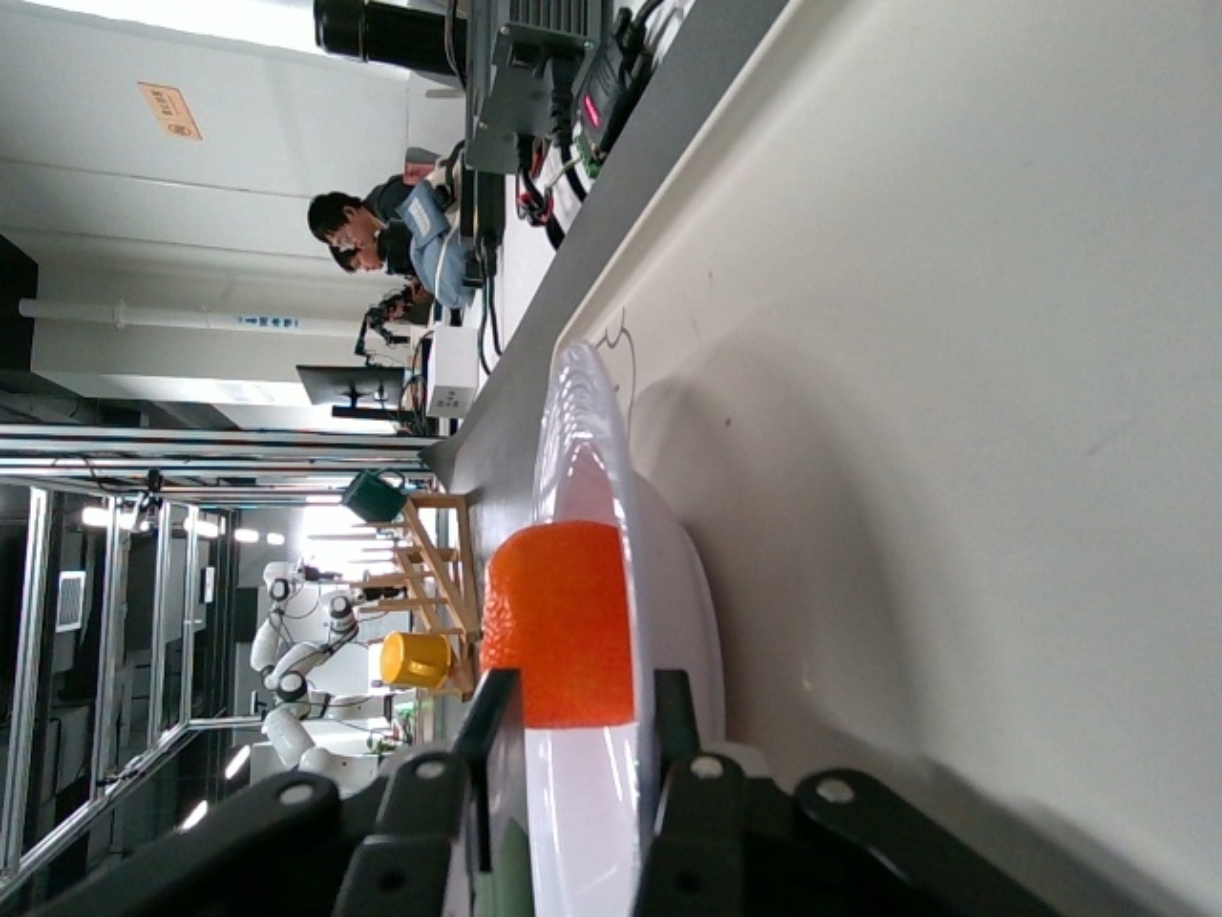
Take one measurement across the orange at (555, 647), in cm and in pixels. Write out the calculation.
True size ≈ 5.7 cm
Opposite edges: (550, 525), (559, 727)
Size in the image = √((559 - 550)² + (727 - 525)²) = 202 px
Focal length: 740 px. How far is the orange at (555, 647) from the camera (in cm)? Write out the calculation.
Distance from the camera = focal length · true size / size in the image = 740 · 5.7 / 202 = 20.9 cm
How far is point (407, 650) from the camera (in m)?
0.93
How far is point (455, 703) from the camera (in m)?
1.21
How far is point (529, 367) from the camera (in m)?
0.59
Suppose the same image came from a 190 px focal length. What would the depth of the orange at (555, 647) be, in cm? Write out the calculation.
Distance from the camera = focal length · true size / size in the image = 190 · 5.7 / 202 = 5.4 cm
